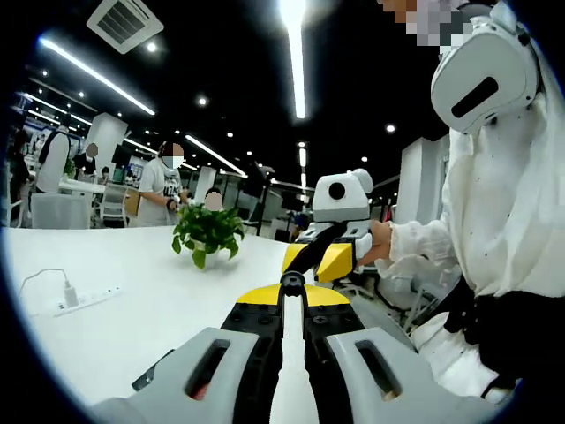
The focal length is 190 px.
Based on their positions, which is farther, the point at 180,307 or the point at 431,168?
the point at 431,168

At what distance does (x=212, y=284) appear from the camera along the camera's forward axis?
0.626 meters

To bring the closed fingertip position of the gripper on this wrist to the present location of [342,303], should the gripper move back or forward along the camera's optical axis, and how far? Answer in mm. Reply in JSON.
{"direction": "back", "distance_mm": 33}

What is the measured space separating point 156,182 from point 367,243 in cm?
157.6

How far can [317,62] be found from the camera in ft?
6.118

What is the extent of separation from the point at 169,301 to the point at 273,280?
0.517 m

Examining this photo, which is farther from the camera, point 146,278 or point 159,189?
point 159,189

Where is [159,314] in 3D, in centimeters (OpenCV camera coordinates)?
(-34.2, 28.3, 33.7)

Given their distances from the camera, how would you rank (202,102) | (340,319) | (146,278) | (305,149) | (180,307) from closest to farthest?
1. (340,319)
2. (180,307)
3. (146,278)
4. (202,102)
5. (305,149)

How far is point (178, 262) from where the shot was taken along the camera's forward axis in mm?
712

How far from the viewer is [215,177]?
529.4 centimetres

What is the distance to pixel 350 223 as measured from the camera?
0.770 ft

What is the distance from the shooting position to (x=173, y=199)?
4.336 feet

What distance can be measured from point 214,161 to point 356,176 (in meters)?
5.655

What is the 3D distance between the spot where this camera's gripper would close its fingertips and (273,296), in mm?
26

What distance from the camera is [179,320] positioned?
13.96 inches

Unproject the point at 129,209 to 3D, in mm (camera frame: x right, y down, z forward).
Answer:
(-3858, 93, 3250)

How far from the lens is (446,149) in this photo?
1817 mm

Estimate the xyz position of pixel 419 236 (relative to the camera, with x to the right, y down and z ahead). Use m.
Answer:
(0.234, 0.055, 0.275)

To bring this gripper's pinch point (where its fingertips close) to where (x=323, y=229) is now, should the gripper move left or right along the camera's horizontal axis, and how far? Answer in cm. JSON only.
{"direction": "right", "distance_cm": 3.9}

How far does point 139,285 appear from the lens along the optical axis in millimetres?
411

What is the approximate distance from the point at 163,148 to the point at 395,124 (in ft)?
10.975

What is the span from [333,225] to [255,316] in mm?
186

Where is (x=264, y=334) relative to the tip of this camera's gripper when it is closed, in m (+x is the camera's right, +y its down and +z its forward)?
(-0.014, -0.007, -0.054)

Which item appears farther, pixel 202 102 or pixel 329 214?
pixel 202 102

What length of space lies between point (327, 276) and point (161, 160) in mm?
1674

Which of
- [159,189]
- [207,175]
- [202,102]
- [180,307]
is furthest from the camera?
[207,175]
